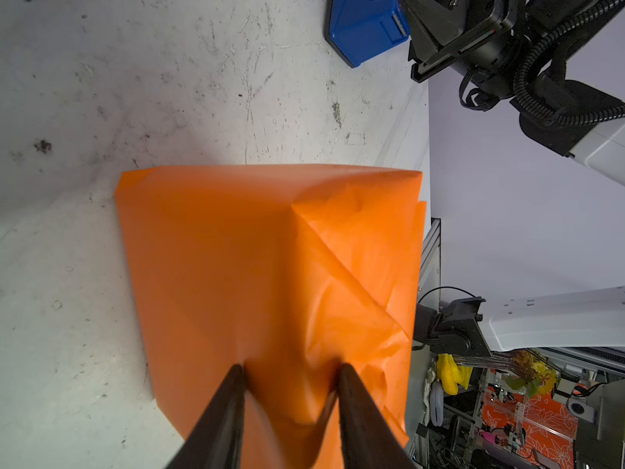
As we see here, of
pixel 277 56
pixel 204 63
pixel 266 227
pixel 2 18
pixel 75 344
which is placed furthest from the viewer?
pixel 277 56

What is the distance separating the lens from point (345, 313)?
8.5cm

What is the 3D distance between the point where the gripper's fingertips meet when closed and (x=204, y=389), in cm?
4.8

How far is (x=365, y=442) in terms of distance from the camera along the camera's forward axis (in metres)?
0.064

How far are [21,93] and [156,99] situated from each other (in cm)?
5.9

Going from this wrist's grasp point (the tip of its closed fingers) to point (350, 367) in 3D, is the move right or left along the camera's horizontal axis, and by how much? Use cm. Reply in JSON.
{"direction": "right", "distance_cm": 2.0}

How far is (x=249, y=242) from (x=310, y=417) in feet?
0.174

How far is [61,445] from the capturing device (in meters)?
0.133

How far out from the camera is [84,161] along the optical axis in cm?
12.6

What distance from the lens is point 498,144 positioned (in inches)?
22.63

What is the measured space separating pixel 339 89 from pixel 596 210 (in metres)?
0.585

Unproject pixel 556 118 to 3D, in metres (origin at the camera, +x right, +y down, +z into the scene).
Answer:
(0.244, -0.110, 0.285)

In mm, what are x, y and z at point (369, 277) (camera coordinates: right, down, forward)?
(19, 14, 95)

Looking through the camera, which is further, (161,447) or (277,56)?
(277,56)

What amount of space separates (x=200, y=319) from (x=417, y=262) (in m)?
0.101

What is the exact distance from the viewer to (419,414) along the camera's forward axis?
797 mm

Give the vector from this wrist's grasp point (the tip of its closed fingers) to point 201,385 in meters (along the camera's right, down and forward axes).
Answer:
(-0.043, 0.014, 0.023)

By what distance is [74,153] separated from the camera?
123 millimetres

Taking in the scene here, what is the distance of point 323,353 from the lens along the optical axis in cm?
8.0

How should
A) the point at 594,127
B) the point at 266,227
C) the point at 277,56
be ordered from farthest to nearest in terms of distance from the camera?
the point at 594,127 > the point at 277,56 > the point at 266,227

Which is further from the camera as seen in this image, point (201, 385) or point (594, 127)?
point (594, 127)

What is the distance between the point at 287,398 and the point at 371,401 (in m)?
0.024

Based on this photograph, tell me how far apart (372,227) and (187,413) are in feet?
0.440

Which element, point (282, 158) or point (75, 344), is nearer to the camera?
point (75, 344)

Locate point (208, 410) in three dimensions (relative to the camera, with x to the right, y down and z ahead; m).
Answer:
(-0.029, 0.046, 0.072)

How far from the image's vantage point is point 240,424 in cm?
8.8

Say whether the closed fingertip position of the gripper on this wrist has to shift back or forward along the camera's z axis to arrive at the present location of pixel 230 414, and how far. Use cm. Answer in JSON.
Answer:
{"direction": "back", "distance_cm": 2.1}
